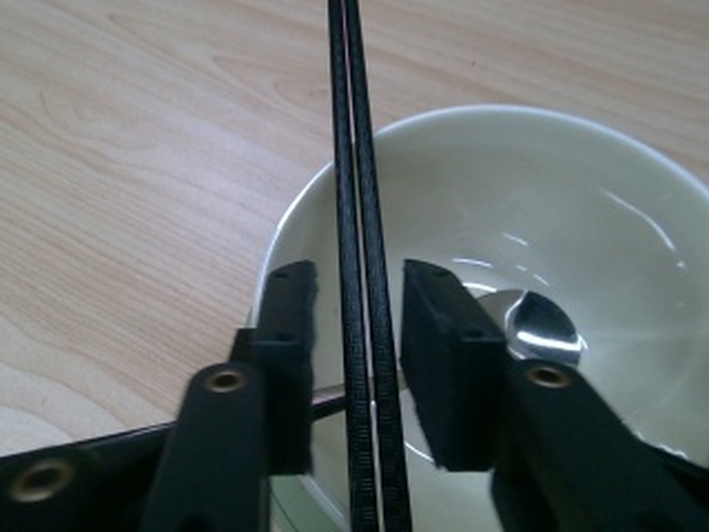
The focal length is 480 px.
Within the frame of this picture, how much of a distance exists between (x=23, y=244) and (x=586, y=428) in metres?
0.226

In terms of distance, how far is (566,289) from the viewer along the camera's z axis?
16.6 cm

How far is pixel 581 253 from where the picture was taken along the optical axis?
6.18 inches

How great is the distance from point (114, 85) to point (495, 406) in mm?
248

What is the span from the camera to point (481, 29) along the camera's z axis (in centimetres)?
25.0

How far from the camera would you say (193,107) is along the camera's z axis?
23.2cm

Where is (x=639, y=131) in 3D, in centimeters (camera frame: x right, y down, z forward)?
(12.5, -5.9, 22.2)

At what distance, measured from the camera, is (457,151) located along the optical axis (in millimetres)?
146

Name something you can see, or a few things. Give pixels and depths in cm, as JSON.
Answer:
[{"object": "metal spoon", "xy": [539, 326], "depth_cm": 15.7}, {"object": "white bowl", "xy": [625, 253], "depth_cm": 14.7}]

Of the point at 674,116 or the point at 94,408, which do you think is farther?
the point at 674,116

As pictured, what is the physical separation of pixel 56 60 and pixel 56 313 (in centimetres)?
14.9

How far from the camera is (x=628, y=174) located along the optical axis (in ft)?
0.443

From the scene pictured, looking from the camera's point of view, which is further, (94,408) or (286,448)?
(94,408)

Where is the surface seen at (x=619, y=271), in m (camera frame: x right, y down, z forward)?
(0.079, 0.002, 0.151)

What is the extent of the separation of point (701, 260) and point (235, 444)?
0.418 feet

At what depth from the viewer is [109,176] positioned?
216 millimetres

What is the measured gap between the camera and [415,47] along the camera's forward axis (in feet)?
0.806

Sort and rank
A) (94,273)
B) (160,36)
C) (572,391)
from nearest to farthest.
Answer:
(572,391) < (94,273) < (160,36)
